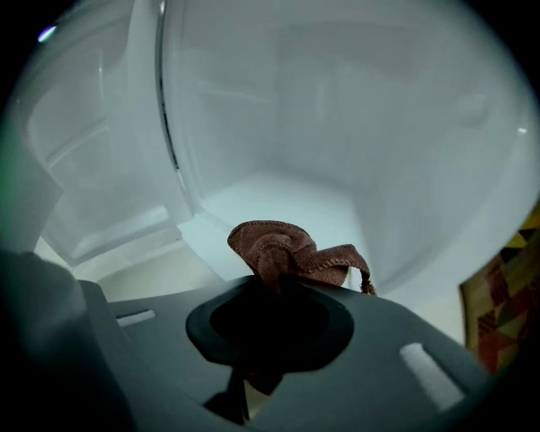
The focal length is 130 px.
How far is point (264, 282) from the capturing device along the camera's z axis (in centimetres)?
9.4

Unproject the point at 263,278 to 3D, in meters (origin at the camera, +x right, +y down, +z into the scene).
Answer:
(-0.006, 0.053, 0.094)

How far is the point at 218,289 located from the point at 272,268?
43 mm

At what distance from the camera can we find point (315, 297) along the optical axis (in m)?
0.06

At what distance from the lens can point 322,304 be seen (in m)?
0.06

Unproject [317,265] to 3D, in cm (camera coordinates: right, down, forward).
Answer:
(3.6, 4.1, 9.1)

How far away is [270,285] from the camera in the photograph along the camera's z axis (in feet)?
0.31

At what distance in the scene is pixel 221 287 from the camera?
0.248 feet

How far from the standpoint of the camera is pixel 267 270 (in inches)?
3.75

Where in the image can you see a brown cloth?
(283,249)

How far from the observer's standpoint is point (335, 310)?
5.1cm

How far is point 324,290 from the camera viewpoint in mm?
69

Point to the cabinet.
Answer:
[354, 143]
